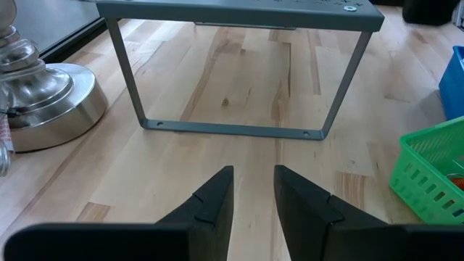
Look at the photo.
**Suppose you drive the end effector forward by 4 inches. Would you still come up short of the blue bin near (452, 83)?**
yes

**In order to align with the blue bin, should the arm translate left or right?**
right

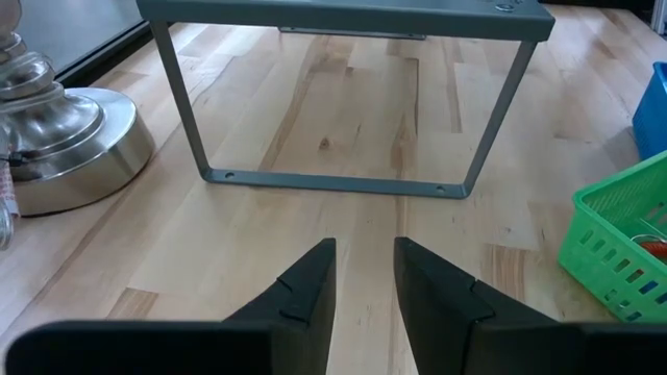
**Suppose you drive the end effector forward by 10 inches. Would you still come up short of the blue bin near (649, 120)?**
no

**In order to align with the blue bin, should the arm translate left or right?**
right

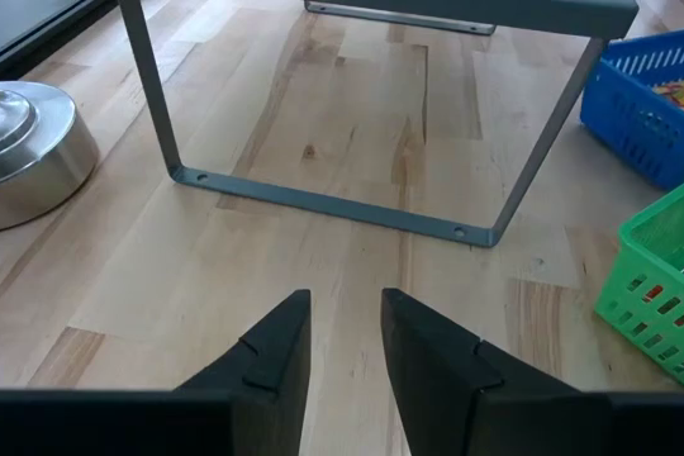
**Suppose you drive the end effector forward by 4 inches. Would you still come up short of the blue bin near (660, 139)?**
yes

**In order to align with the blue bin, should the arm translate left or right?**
right

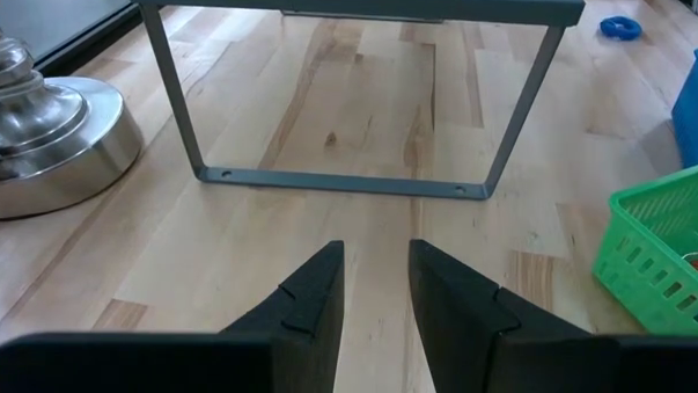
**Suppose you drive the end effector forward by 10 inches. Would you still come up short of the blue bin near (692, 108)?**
no

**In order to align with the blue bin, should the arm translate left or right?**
right

